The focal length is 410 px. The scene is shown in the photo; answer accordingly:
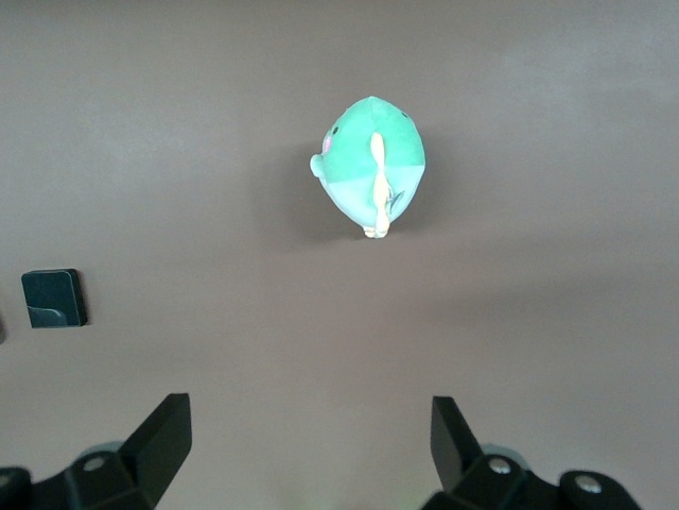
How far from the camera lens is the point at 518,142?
1.815 feet

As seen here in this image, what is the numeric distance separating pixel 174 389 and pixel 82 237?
0.261 m

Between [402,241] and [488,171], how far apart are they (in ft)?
0.495

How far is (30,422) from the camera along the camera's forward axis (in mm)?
638

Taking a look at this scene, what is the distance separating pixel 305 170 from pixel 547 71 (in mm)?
346

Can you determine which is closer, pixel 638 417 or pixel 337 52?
pixel 337 52

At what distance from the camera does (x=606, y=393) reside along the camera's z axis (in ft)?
2.049

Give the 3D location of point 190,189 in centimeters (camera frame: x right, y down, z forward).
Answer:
(-21.0, -9.3, 56.7)

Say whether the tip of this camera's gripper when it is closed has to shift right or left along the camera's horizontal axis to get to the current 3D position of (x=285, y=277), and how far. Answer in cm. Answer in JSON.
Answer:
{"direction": "left", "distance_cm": 7.0}

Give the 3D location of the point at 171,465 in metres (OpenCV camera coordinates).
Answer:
(-0.055, 0.068, 0.132)

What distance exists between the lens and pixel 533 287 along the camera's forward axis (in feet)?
1.943

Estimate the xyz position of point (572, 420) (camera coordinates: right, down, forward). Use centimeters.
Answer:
(35.9, 25.5, 63.4)

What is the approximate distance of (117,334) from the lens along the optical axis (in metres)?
0.610

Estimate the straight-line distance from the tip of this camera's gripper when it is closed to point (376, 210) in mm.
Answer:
261

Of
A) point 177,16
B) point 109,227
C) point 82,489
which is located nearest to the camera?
point 82,489

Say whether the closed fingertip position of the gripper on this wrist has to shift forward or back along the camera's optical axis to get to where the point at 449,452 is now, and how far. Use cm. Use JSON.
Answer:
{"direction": "back", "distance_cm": 4.0}

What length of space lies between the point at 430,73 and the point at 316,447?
0.574 metres

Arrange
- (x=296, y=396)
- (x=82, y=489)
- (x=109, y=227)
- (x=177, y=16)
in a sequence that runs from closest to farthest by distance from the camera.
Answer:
(x=82, y=489)
(x=177, y=16)
(x=109, y=227)
(x=296, y=396)

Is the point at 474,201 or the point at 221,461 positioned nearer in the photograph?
the point at 474,201

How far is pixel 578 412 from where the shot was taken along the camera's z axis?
0.631 m

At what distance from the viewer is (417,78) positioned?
538mm

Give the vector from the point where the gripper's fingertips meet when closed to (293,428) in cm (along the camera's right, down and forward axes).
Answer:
(-6.5, 20.9, 47.5)

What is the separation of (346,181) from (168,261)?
0.327m

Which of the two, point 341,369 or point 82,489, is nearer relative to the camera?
point 82,489

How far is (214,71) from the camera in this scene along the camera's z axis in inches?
21.15

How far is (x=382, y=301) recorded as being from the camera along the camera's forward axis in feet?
1.961

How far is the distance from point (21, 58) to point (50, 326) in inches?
14.39
